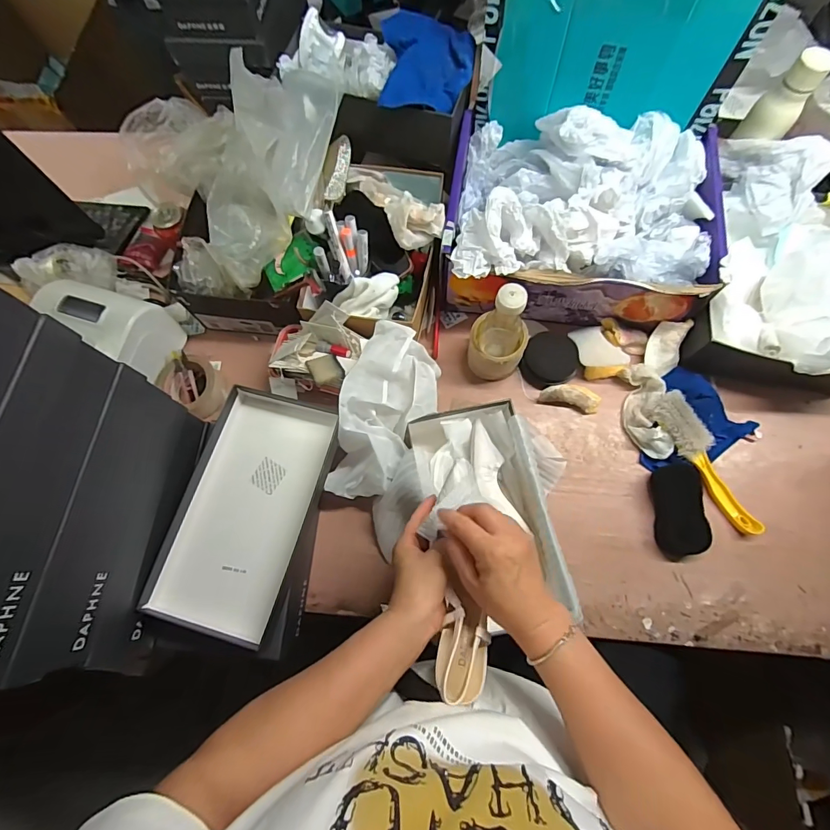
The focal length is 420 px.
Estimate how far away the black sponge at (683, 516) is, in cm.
62.2
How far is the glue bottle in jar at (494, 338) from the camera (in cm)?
63.2
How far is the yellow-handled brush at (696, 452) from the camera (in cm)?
63.5
